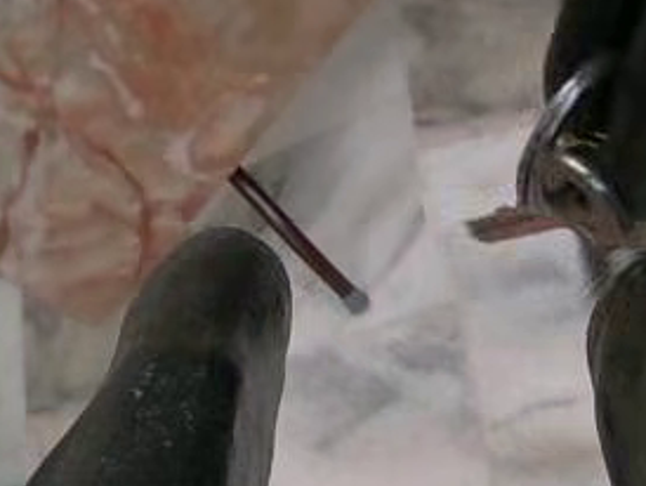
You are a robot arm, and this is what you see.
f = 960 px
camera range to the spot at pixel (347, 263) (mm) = 1127
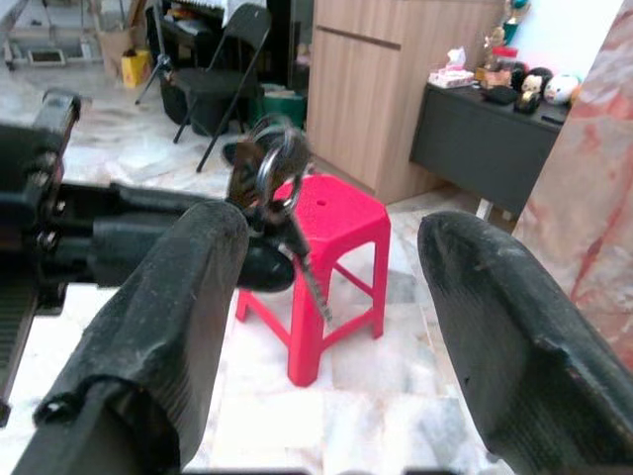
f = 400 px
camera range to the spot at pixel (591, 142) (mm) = 646
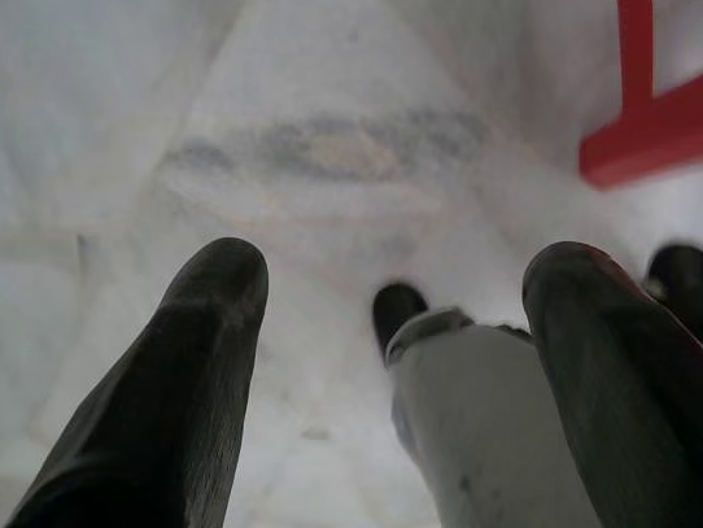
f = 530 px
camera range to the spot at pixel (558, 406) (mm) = 92
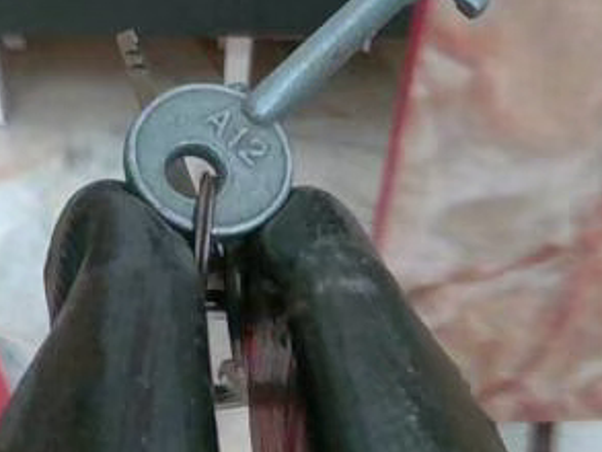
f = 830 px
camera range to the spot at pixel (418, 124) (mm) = 497
